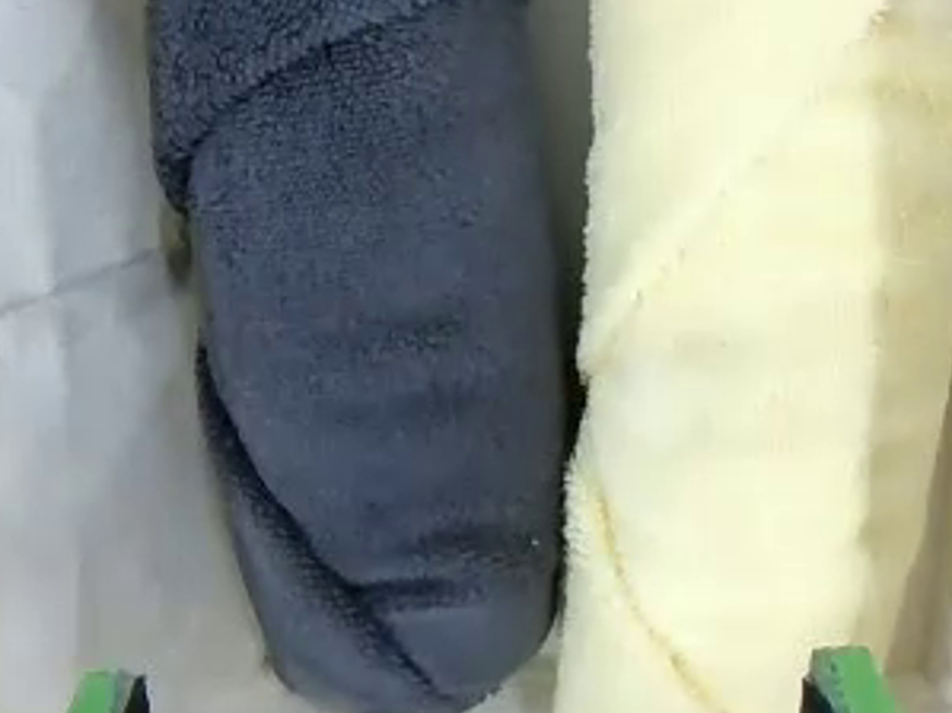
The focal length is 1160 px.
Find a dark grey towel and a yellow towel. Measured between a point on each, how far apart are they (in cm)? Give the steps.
Dark grey towel: pixel (345, 112), depth: about 20.9 cm
Yellow towel: pixel (791, 55), depth: about 19.4 cm
Offset across the image: about 8.0 cm
Depth offset = 20.9 - 19.4 = 1.5 cm
Distance = sqrt(offset across the image^2 + depth offset^2) = sqrt(8.0^2 + 1.5^2) = 8.1 cm
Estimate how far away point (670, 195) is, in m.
0.208
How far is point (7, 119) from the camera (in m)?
0.223
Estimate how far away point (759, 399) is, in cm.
21.6
